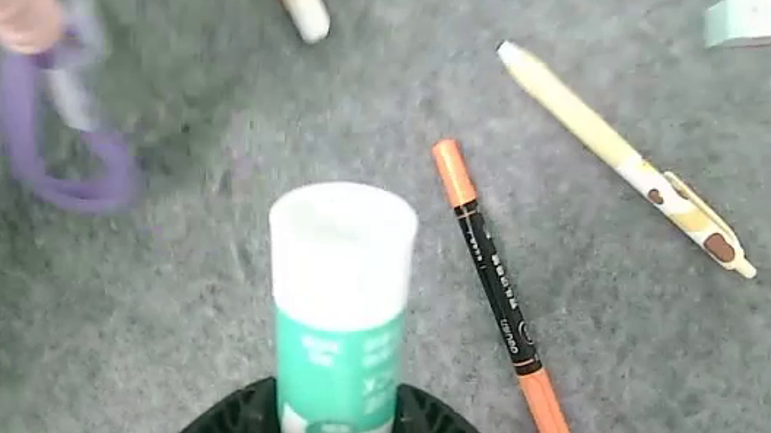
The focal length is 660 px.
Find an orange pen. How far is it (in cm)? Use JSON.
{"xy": [501, 298], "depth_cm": 26.4}
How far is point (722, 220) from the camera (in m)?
0.279
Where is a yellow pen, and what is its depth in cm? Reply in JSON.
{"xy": [625, 158], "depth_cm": 26.5}
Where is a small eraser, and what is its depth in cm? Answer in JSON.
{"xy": [767, 16], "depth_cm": 25.9}
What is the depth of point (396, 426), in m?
0.121
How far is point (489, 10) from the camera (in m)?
0.259
